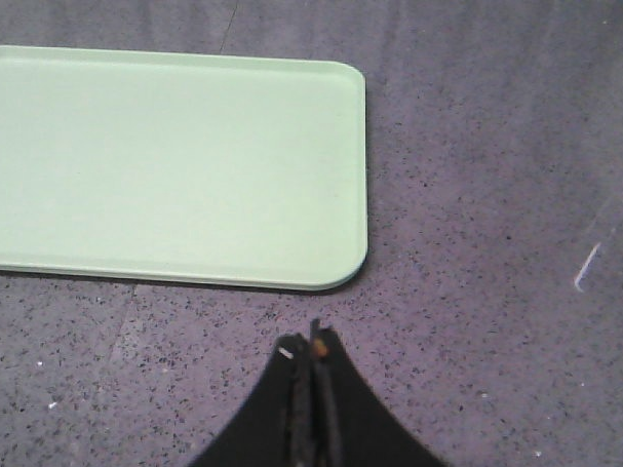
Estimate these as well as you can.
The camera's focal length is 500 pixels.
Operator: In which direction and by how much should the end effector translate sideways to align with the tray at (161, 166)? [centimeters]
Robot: 10.8 cm to the left
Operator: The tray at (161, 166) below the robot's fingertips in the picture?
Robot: no
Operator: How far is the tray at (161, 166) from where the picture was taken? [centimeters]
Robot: around 38.2 cm
